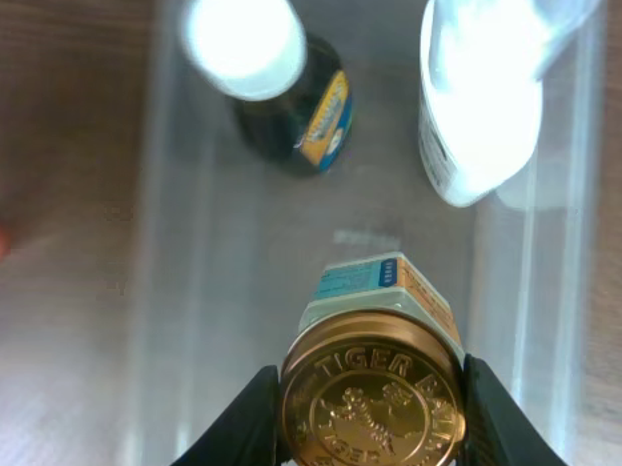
[INFO] farther from camera (the spot at pixel (377, 216) vs the spot at pixel (402, 372)): The spot at pixel (377, 216).
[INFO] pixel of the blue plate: No blue plate in this image.
[INFO] camera-to-spot at pixel (224, 260) distance: 24.1 centimetres.
[INFO] gold-lidded jar (x, y): (372, 385)
